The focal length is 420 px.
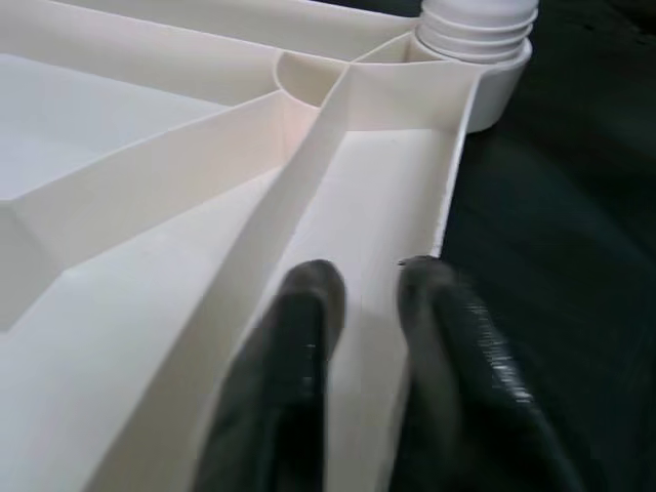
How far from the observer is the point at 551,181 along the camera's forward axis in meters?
0.192

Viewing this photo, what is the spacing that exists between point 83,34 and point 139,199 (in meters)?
0.115

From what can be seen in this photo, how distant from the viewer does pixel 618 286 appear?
15.0 cm

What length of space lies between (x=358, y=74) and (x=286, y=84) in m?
0.032

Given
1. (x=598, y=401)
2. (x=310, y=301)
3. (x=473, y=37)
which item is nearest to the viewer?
(x=310, y=301)

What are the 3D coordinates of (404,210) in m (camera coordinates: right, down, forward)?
(0.029, -0.014, 0.162)

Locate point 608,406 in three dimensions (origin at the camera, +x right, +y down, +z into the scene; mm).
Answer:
(81, 46, 121)

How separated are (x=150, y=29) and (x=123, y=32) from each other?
1.6 cm

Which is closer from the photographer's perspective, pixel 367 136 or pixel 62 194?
pixel 62 194

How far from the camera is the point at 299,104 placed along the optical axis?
16.8cm

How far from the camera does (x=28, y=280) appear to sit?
0.133 metres

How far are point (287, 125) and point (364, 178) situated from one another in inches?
1.55

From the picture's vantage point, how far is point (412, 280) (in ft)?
0.292

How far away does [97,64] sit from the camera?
216 millimetres

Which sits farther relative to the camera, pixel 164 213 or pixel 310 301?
pixel 164 213

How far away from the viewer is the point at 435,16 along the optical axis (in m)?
0.183

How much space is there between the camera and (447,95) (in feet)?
0.590
